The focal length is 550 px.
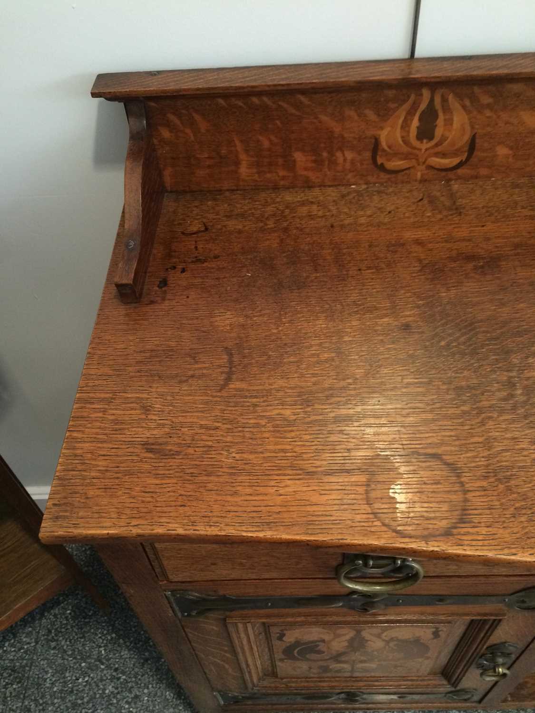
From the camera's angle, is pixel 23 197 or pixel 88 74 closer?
pixel 88 74

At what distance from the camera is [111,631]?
1.19 metres

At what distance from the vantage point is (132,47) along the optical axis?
25.0 inches

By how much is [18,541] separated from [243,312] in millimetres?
791

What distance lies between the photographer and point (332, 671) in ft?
2.84

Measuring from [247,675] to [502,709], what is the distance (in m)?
0.51

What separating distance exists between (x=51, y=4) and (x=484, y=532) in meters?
0.70

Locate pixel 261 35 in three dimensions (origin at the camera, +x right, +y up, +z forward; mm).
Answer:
(-7, 367, 625)

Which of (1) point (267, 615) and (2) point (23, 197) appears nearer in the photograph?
(1) point (267, 615)

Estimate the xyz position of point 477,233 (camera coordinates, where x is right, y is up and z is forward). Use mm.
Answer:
(246, 145, 640)

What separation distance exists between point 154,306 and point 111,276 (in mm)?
78

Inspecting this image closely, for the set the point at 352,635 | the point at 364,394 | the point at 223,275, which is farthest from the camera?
the point at 352,635

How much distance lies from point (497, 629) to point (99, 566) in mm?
930

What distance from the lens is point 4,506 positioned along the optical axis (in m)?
1.09

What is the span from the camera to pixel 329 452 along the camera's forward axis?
49cm

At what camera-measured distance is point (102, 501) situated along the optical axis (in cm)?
47

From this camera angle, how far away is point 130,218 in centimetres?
61

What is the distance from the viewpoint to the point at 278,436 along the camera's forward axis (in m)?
0.50

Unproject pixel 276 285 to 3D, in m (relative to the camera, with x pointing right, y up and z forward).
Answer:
(0.01, 0.08, 0.62)

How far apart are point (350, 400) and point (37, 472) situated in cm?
102

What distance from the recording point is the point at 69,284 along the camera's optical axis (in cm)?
92

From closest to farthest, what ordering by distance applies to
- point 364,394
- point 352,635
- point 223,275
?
1. point 364,394
2. point 223,275
3. point 352,635

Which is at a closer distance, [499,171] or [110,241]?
[499,171]
